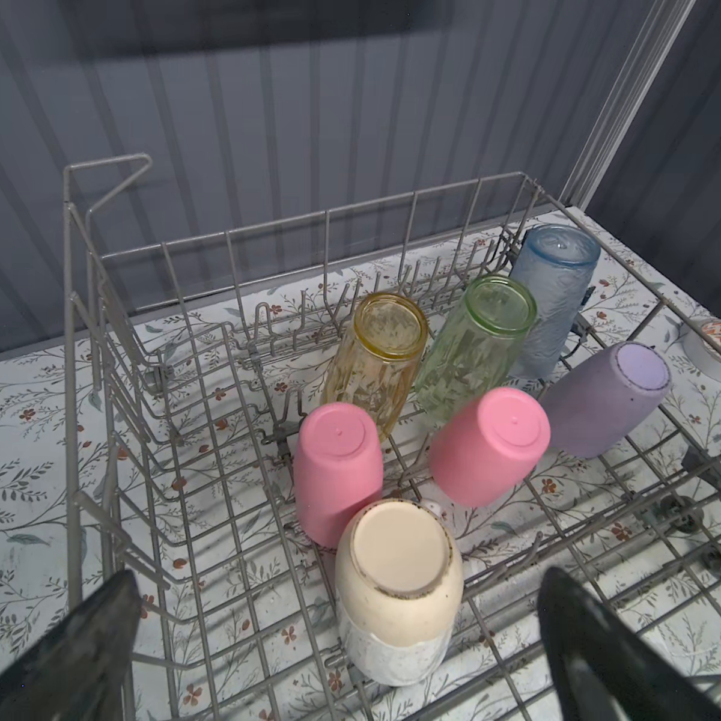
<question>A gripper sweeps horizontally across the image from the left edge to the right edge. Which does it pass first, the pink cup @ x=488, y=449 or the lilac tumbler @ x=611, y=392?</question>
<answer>the pink cup</answer>
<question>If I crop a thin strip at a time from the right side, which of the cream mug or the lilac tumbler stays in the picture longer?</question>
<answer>the cream mug</answer>
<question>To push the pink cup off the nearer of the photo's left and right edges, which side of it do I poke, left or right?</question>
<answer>left</answer>
